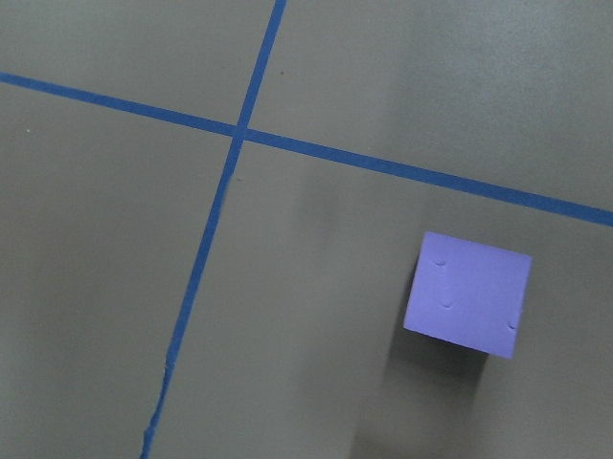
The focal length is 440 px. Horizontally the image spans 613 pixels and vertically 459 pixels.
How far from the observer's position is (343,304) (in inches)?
13.17

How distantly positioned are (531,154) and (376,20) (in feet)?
0.52

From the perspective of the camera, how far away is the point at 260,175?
36.3cm

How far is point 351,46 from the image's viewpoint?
0.36m

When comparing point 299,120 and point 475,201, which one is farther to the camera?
point 299,120

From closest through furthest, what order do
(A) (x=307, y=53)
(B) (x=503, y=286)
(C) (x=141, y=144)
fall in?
(B) (x=503, y=286) < (A) (x=307, y=53) < (C) (x=141, y=144)

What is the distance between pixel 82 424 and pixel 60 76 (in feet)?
1.05

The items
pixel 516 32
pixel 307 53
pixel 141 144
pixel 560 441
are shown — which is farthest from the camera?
pixel 141 144

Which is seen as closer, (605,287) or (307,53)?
(605,287)

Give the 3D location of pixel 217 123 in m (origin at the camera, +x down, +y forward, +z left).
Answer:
(-0.089, 0.377, 0.076)

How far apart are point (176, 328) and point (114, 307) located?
6.2 cm

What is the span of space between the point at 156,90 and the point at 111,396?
0.27 metres

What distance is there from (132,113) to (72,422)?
0.901 feet

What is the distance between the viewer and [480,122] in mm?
327

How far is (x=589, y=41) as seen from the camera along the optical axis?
315 millimetres

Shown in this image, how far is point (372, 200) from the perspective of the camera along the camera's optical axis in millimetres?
339

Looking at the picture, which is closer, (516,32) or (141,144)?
(516,32)

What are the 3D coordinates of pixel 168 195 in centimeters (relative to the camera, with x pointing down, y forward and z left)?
(-2.8, 38.1, 11.9)

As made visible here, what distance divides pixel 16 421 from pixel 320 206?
0.33 metres

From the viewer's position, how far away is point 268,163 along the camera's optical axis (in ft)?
1.19

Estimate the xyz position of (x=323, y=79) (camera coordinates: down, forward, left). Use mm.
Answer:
(-121, 359, -13)

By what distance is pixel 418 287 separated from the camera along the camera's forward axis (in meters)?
0.27

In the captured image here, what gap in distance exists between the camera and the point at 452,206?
1.064 feet
